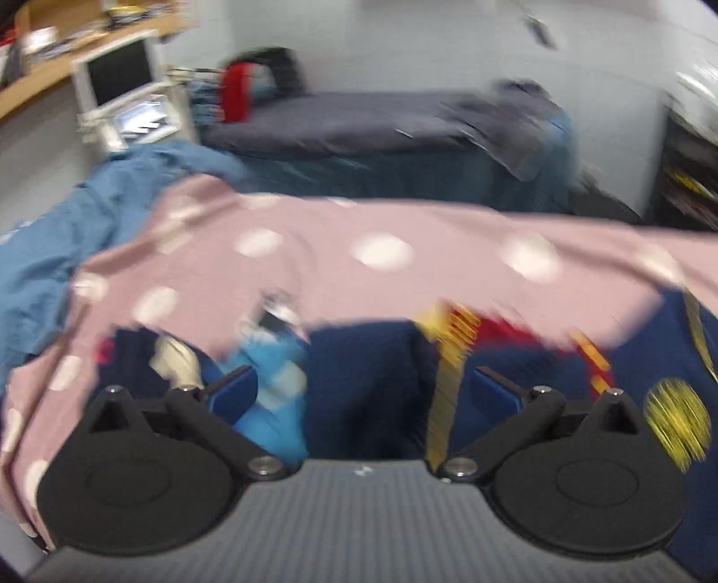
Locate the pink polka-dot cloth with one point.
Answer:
(404, 278)

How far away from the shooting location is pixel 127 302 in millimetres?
429

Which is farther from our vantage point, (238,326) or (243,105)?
(243,105)

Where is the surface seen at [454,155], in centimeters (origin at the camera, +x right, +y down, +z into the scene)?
(22.7, -32.7, 75.6)

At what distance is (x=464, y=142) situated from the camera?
0.72 meters

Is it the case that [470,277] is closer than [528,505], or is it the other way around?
[528,505]

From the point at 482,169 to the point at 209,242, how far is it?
0.63 m

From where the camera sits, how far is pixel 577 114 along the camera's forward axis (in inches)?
38.50

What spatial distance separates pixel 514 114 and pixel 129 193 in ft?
3.09

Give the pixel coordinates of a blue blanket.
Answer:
(67, 237)

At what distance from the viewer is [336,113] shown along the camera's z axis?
110.9 centimetres

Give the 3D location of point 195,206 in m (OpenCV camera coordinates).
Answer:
(-0.336, -0.164, 0.593)

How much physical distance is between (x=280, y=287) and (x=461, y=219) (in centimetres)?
27.9

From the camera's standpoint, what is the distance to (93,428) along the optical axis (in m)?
0.06

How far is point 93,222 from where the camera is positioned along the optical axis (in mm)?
505

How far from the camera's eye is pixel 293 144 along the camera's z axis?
1072 millimetres

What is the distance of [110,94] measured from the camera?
778mm
